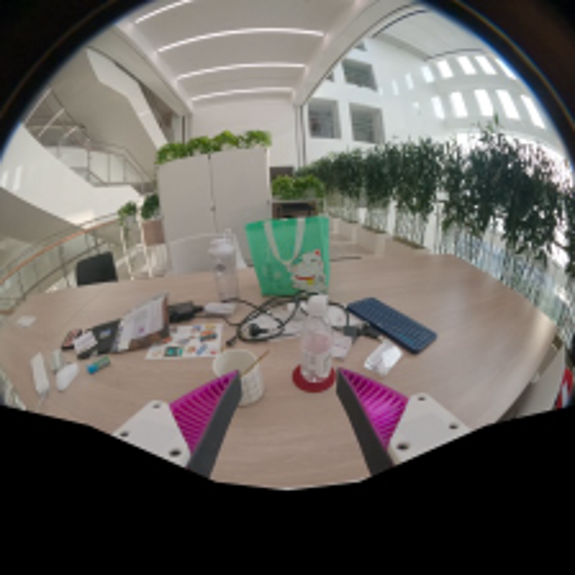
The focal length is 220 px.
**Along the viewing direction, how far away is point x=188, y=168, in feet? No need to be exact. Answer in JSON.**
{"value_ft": 8}

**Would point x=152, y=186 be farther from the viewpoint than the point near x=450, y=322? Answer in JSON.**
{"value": true}

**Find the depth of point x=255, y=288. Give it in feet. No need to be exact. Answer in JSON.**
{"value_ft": 3}

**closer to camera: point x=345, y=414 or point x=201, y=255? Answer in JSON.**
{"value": "point x=345, y=414"}

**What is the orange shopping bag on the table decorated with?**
The bag is actually green, and it has a white cartoon cat on it.

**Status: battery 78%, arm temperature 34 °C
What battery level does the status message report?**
78%

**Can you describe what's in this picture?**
A two-fingered gripper with magenta pads reaches over a wooden table scattered with bottles, cables, a cup, a keyboard and a bag, in a bright atrium with leafy plants.

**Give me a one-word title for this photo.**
Workspace

